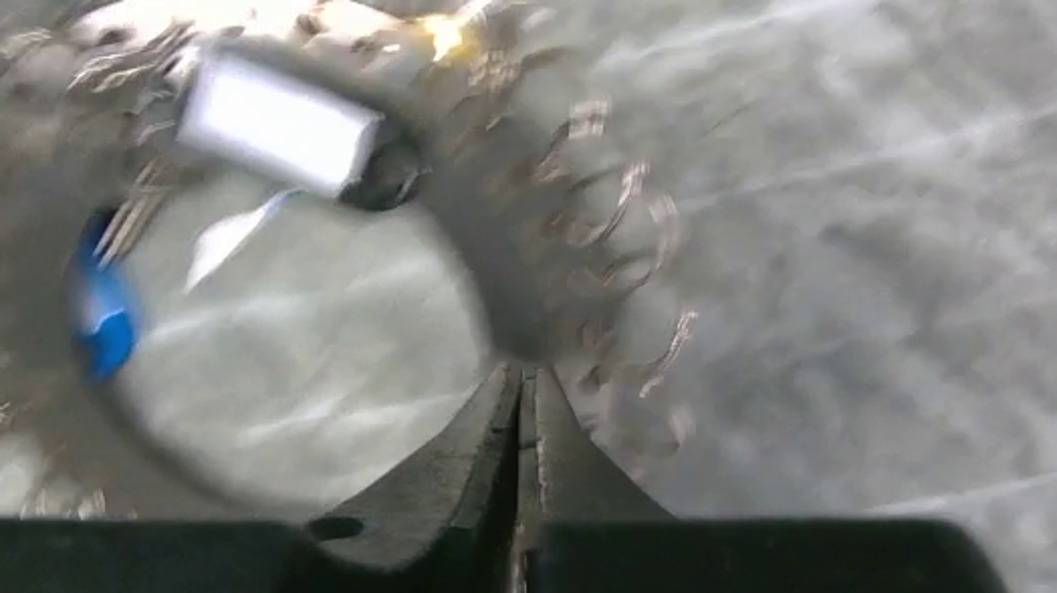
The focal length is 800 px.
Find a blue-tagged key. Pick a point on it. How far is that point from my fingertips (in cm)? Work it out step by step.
Where the fingertips would meet: at (521, 381), depth ≈ 14.9 cm
Blue-tagged key: at (105, 301), depth ≈ 16.9 cm
Forward = object depth − fingertip depth = 16.9 − 14.9 = 2.0 cm
Right of the fingertips ≈ -9.0 cm
Down from the fingertips ≈ -1.4 cm
Total distance = √(forward² + right² + down²) = √(2.0² + (-9.0)² + (-1.4)²) = 9.3 cm
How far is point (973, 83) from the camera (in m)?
0.135
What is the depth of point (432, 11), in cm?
14.1
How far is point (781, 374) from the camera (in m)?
0.158
